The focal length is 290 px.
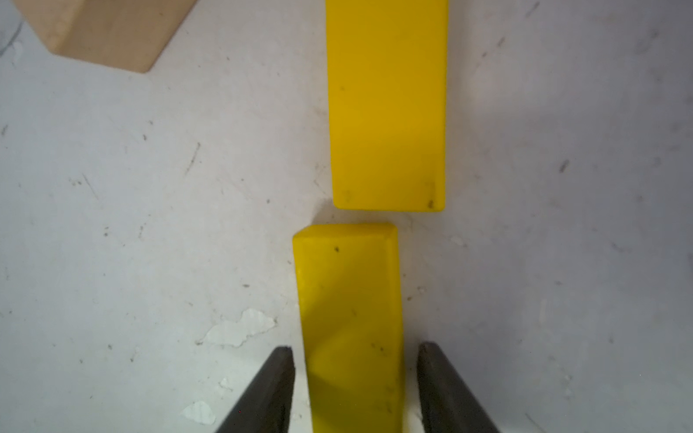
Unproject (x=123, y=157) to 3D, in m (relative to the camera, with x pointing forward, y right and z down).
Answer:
(0.117, -0.088, -0.022)

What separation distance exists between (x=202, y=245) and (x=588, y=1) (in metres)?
0.14

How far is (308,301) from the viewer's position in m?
0.09

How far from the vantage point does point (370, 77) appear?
0.237 feet

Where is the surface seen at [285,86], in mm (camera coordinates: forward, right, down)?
(93, -20, -39)

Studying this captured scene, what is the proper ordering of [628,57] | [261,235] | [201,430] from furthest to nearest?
[201,430] > [261,235] > [628,57]

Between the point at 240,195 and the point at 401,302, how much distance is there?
6.5cm

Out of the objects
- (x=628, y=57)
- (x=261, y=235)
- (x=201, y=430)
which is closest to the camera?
(x=628, y=57)

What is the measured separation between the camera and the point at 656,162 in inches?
2.76

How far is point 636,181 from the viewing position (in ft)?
0.24

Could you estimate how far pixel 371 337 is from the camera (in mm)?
86

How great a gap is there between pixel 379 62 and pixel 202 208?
3.20 inches

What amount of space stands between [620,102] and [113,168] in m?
0.17

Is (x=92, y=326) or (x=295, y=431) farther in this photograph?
(x=92, y=326)

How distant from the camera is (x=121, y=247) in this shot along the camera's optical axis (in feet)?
0.42

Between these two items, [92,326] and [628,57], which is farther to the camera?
[92,326]

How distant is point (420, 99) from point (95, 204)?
5.44 inches

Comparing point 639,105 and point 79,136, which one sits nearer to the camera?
point 639,105

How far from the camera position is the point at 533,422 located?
95 mm

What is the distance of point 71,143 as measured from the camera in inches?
4.87

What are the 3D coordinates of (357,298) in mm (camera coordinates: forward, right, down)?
(85, 3, 21)

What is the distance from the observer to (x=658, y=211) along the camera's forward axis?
72 mm

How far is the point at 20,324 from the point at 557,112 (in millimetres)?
252
